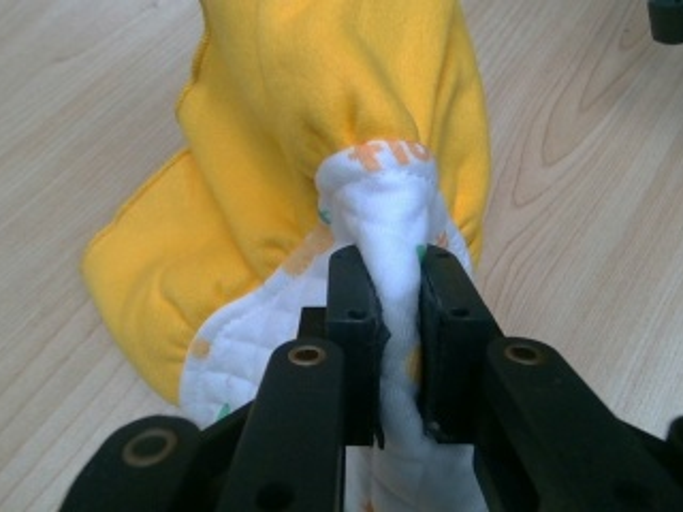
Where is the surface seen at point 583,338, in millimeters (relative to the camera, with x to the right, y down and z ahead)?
(104, 35, 198)

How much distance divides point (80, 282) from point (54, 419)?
0.179 ft

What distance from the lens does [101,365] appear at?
0.184 metres

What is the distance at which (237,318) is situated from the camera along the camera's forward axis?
143mm

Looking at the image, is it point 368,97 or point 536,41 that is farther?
point 536,41

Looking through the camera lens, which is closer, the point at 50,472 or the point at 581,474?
the point at 581,474

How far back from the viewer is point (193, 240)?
170mm

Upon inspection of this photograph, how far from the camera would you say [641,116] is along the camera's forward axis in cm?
23.3

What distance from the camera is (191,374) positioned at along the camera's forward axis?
0.516 feet

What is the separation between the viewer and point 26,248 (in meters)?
0.197

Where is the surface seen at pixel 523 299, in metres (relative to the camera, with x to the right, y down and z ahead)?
(0.080, 0.019, 0.201)

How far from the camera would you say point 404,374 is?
85 mm

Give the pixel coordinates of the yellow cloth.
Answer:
(316, 118)

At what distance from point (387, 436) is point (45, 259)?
0.177 meters

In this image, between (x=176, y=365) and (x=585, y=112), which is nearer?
(x=176, y=365)

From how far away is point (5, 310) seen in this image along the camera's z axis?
7.42 inches

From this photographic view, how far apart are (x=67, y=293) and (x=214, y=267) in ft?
0.258

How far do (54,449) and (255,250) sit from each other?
116mm
